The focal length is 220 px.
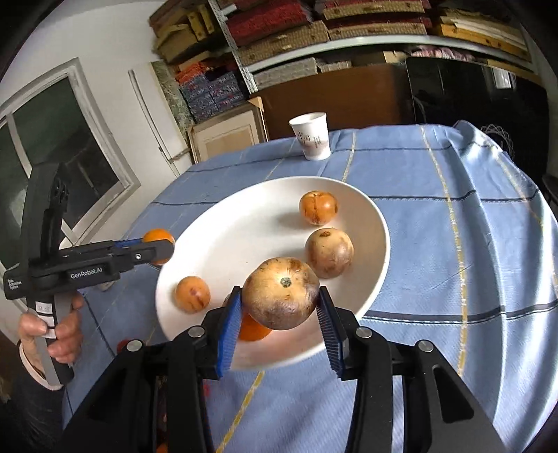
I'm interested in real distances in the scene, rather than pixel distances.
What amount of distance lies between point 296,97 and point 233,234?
1.09 metres

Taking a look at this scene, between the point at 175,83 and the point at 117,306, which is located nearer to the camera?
the point at 117,306

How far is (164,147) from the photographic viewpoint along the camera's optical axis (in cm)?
131.3

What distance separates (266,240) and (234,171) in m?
0.30

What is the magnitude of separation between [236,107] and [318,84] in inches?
22.34

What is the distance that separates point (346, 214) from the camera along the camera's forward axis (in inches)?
9.26

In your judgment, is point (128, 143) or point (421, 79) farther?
point (128, 143)

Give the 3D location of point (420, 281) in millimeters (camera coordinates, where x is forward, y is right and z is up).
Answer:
(162, 127, -40)

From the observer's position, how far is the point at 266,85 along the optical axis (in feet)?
3.55

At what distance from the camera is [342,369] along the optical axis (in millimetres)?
66

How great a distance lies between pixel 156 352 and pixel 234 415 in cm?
11.6

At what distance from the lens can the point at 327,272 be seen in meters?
0.18

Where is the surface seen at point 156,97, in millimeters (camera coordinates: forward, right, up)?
(1132, -910, 1028)

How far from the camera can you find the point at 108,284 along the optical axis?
0.32 metres

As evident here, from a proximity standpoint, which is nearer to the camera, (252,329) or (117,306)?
(252,329)

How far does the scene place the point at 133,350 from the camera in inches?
2.37

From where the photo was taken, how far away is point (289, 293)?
0.11 meters

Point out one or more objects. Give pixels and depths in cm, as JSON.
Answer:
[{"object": "mottled tan fruit", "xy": [280, 293], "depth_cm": 10.7}]
